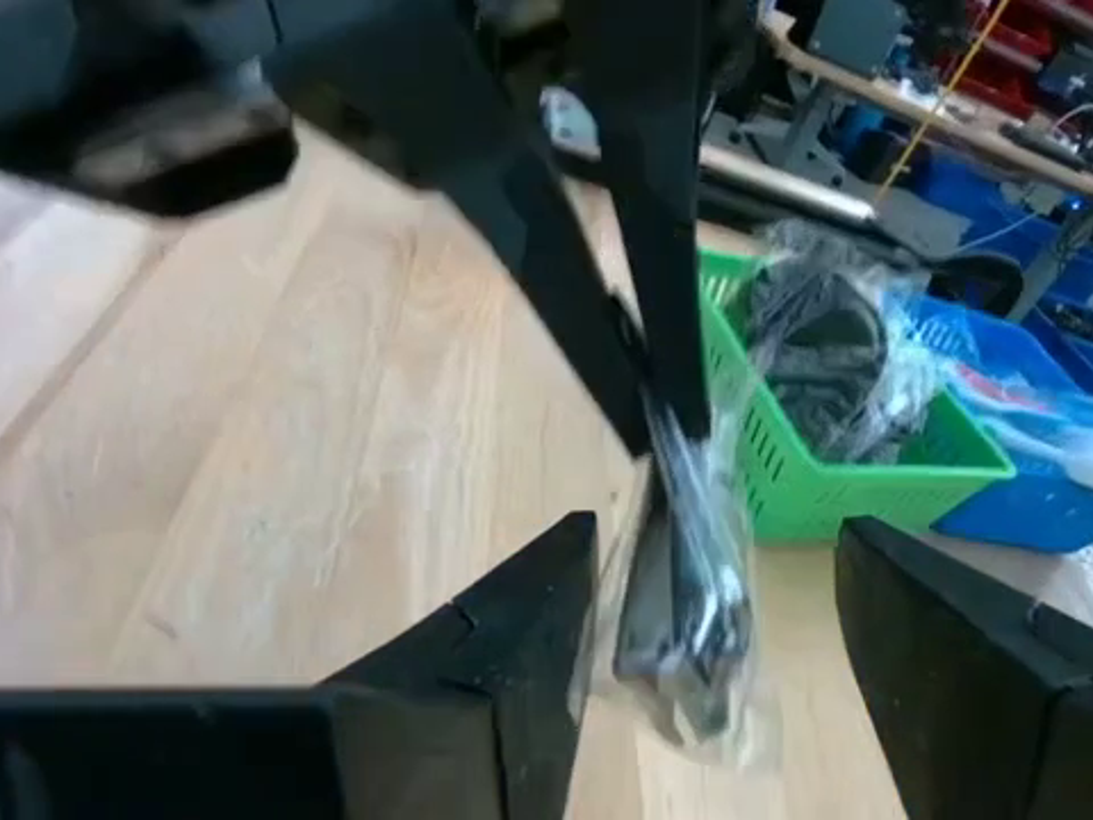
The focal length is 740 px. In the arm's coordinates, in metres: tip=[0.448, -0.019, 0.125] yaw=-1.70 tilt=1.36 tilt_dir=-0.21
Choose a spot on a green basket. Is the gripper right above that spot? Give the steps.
Green basket: pixel (807, 493)
Where the gripper would land: (711, 538)
Gap right in the image ≈ 0.084 m
Gap up in the image ≈ 0.131 m
Image right, in the arm's axes = (cos(yaw), sin(yaw)) = (cos(-1.70), sin(-1.70)) = (-0.129, -0.992)
Image up, in the arm's axes = (-sin(yaw), cos(yaw)) = (0.992, -0.129)
Move = gap right × image right + gap up × image up = 0.084 × (-0.129, -0.992) + 0.131 × (0.992, -0.129) = (0.119, -0.100) m
New position = tip + move = (0.448, -0.019) + (0.119, -0.100) = (0.567, -0.119) m
Length of the move = √(0.119² + (-0.100)²) = 0.155 m
Lined up (within 0.02 m)? 0.155 ≥ 0.02, so no
